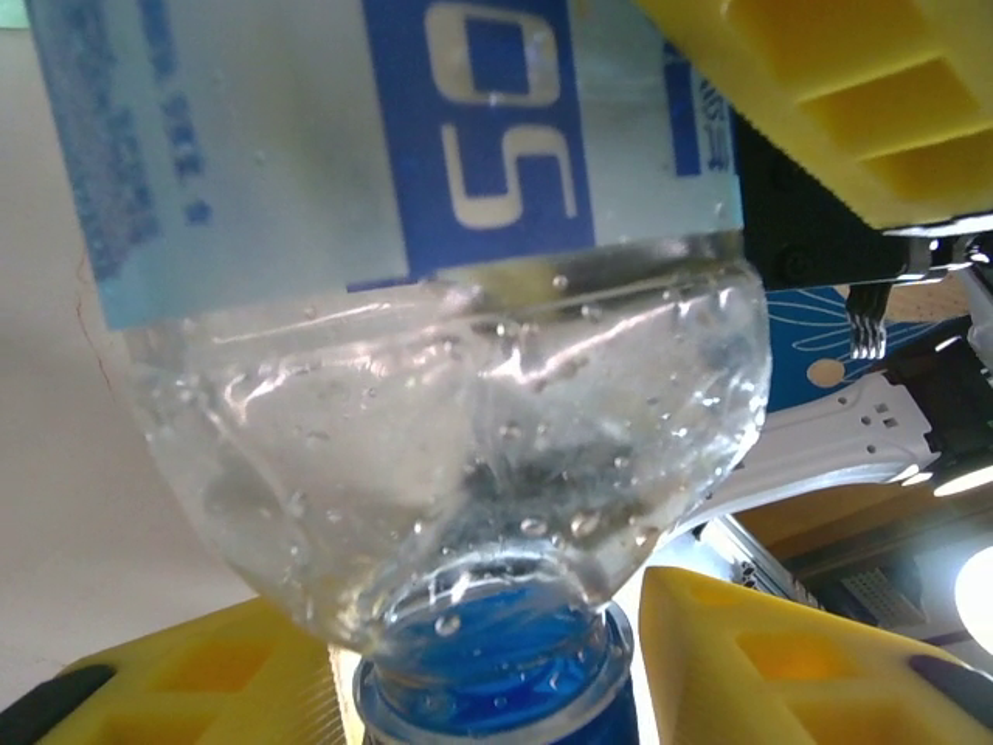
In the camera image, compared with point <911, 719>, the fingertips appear higher.
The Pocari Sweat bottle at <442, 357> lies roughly 59 mm from the fingertips.
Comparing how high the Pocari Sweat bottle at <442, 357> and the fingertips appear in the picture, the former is higher.
